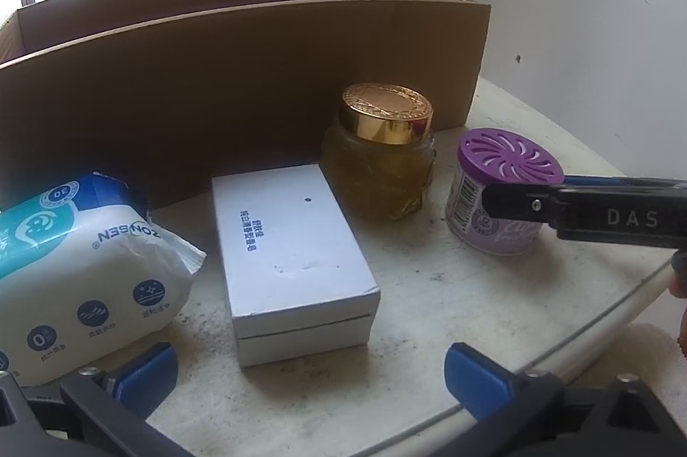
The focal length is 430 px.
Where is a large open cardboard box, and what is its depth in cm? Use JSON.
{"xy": [222, 86], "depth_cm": 24.5}
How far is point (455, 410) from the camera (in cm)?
18.2
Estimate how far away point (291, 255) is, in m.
0.20
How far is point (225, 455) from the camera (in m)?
0.16
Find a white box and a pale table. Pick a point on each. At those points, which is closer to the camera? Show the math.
White box: pixel (296, 252), depth ≈ 19.7 cm
Pale table: pixel (450, 303), depth ≈ 22.8 cm
Compare the depths: 19.7 < 22.8
Closer to the camera: white box
